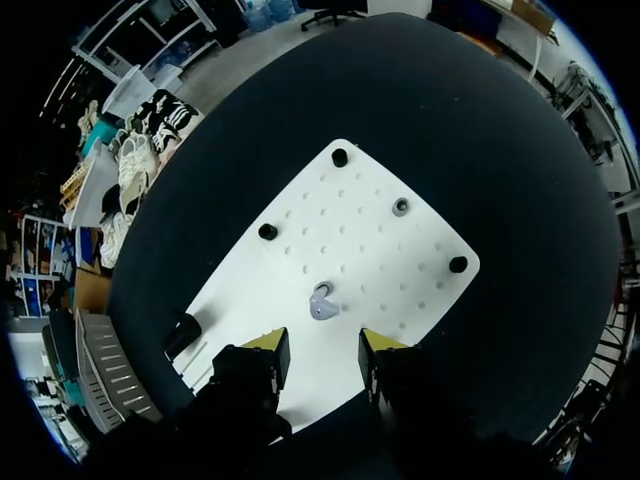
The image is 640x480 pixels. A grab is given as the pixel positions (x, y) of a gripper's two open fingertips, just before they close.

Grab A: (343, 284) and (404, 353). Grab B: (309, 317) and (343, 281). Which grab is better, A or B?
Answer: B

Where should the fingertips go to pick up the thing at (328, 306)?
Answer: [[304, 315], [345, 282]]

